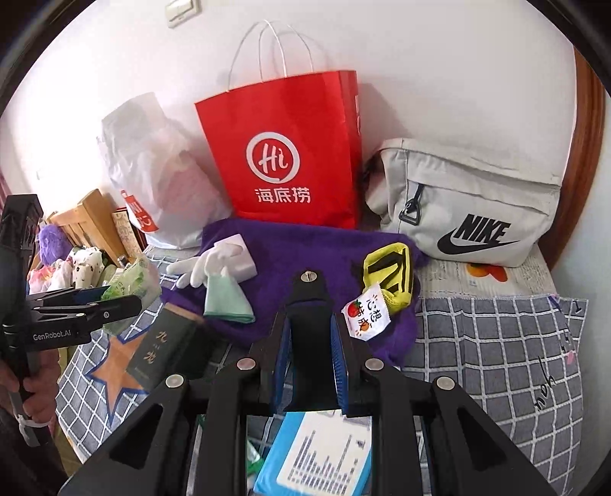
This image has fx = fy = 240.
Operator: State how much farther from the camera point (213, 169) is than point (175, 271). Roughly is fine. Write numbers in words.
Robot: seventeen centimetres
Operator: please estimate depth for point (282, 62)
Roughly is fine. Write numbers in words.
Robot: thirty centimetres
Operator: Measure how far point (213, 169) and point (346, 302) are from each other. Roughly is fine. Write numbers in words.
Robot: forty-one centimetres
